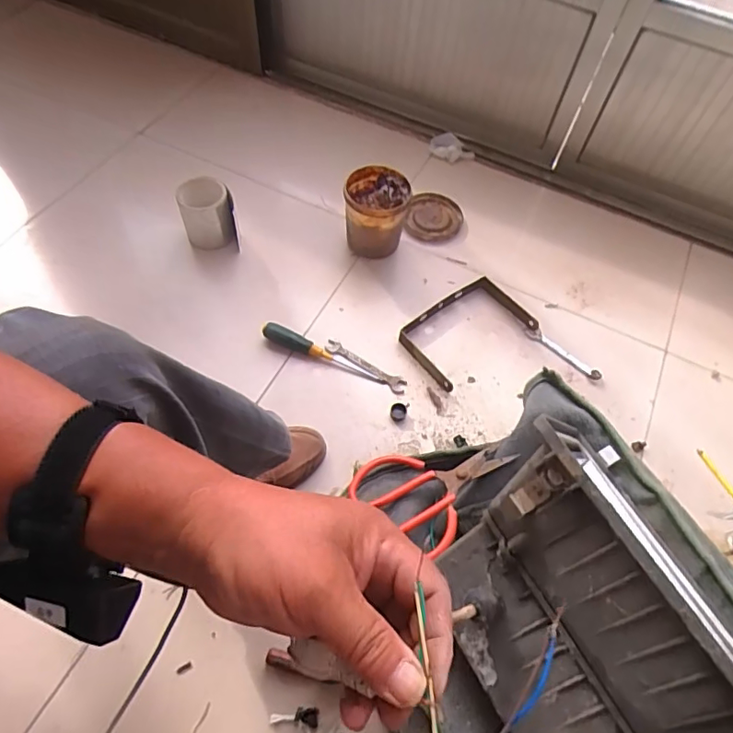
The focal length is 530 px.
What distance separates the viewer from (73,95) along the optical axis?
1.251m

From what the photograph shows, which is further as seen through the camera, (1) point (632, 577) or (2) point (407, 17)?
(2) point (407, 17)

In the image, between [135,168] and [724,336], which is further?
[135,168]

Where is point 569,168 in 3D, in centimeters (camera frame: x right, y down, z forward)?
(43.3, -42.2, 112.9)

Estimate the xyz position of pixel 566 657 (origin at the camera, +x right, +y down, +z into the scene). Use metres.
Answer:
(0.139, 0.202, 0.366)

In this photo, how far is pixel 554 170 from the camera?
3.752ft

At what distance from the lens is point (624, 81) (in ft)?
3.143

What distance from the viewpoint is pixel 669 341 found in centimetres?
95.7

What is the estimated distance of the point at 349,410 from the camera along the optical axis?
86.7 centimetres

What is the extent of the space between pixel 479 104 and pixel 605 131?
10.44 inches

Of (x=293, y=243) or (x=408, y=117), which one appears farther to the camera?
(x=408, y=117)

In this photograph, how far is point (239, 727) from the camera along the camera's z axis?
2.127 ft

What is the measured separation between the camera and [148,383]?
0.380 metres

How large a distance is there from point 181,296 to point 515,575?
81.2 cm

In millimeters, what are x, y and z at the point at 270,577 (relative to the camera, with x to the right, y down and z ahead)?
(-41, 91, 227)

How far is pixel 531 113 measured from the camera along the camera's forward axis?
1093 millimetres

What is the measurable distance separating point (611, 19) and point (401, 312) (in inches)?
23.35

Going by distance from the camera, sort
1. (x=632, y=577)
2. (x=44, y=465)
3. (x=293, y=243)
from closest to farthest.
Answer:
(x=44, y=465), (x=632, y=577), (x=293, y=243)

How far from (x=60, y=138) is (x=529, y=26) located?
1095mm

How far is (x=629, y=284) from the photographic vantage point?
1019mm

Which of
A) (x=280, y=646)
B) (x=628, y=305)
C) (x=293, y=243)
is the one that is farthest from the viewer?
(x=293, y=243)

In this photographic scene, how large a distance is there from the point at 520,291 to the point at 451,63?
51.6 cm

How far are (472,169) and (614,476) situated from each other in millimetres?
831
